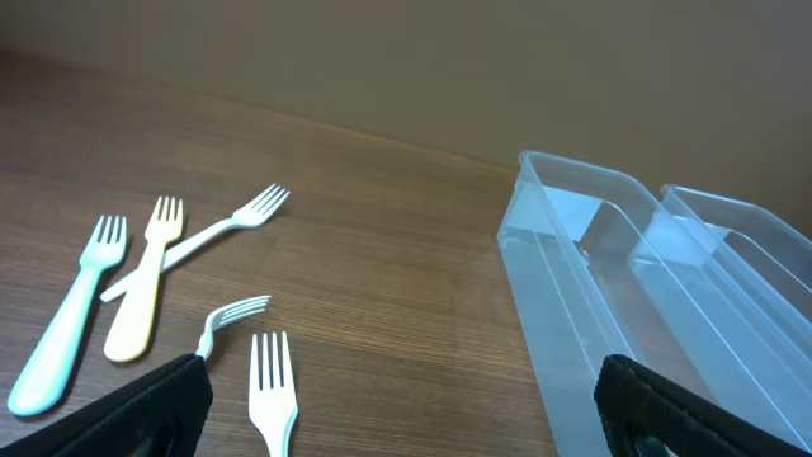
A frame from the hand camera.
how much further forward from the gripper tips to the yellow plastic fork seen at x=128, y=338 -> 4.8 inches.
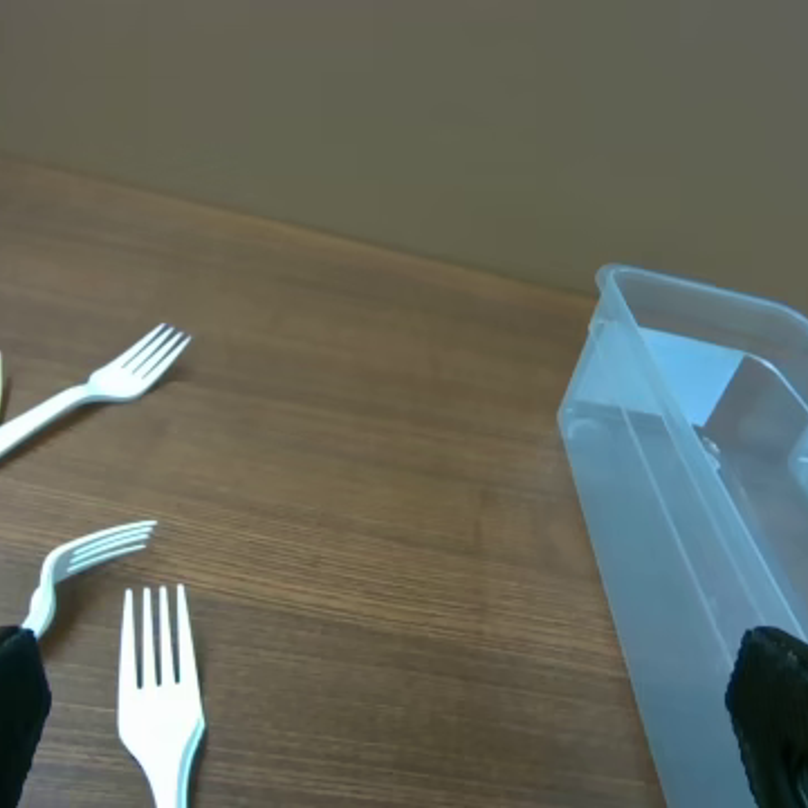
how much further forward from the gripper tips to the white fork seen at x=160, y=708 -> 4.0 inches.
